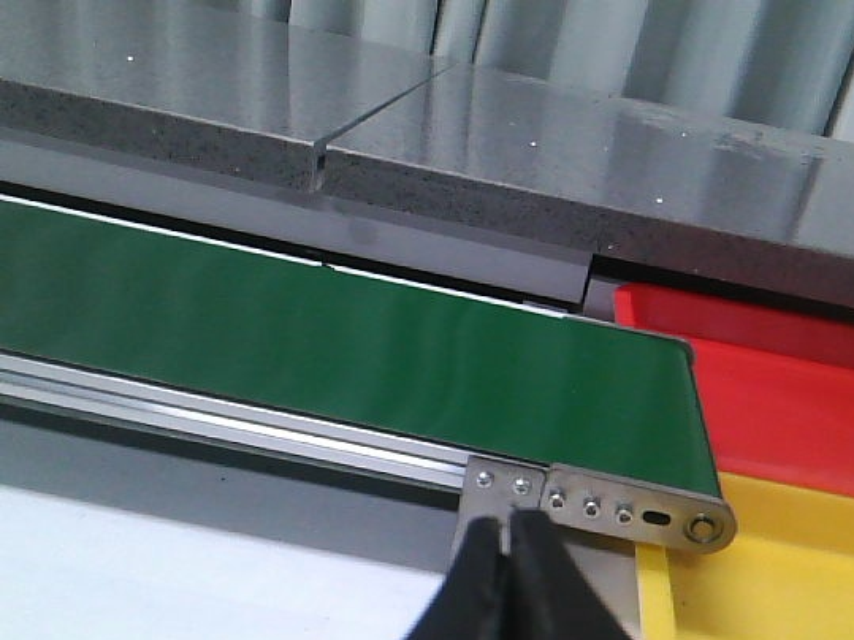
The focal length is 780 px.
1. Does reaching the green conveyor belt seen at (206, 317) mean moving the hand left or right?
Left
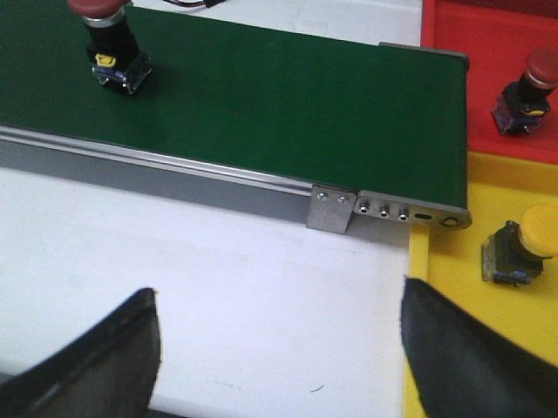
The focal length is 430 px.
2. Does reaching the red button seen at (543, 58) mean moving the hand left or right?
Right
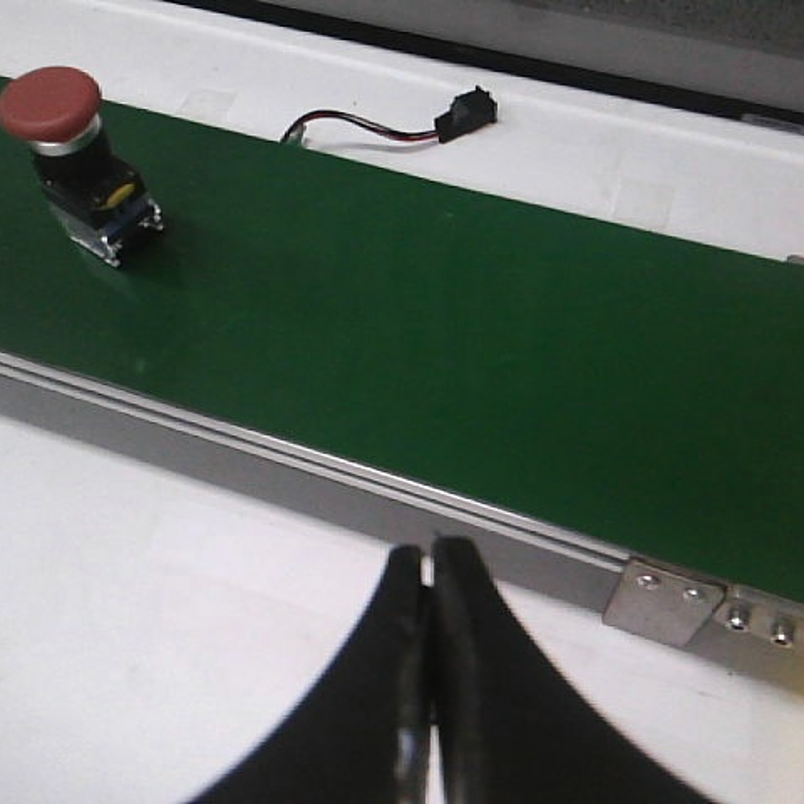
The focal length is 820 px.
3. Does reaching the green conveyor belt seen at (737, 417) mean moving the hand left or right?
Right
